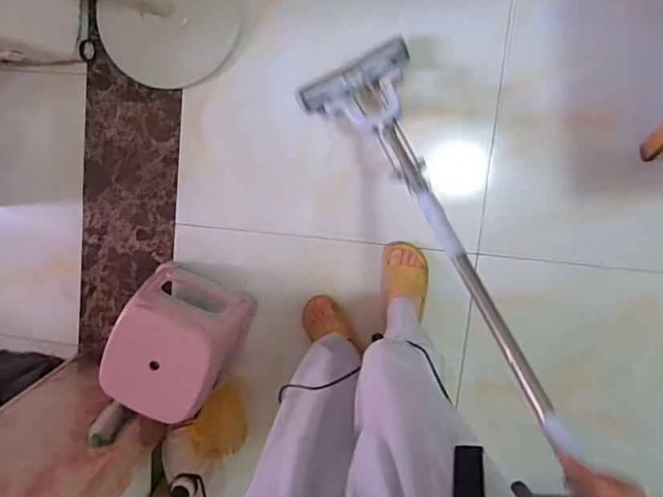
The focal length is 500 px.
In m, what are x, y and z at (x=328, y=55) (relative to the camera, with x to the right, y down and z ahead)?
(-0.012, -0.495, 1.270)

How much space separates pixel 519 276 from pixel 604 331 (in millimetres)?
248

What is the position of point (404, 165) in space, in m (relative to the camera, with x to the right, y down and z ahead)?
(0.145, -0.174, 1.059)

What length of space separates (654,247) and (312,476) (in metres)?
1.120

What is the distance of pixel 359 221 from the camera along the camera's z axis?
52.09 inches

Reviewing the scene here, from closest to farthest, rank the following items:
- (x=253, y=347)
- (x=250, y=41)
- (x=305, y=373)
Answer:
(x=305, y=373)
(x=250, y=41)
(x=253, y=347)

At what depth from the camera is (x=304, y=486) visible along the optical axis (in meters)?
0.631

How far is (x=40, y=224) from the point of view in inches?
59.97

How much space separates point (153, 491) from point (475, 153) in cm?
127.0

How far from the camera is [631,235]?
137.1 centimetres

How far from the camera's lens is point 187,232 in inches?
53.56

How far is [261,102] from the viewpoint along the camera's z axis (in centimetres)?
129.2

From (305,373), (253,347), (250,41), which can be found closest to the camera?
(305,373)

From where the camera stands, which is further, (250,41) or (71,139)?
(71,139)

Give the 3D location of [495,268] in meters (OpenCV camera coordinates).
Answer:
(0.418, 0.048, 1.385)

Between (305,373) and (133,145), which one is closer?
(305,373)

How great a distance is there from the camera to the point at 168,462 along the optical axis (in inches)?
47.09

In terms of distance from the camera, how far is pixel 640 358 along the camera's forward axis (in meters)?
1.414

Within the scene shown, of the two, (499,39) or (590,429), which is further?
(590,429)

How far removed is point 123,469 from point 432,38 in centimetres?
125.6

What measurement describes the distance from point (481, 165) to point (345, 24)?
1.649ft

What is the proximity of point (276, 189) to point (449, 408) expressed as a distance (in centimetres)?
78.6

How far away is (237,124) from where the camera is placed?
1310 mm
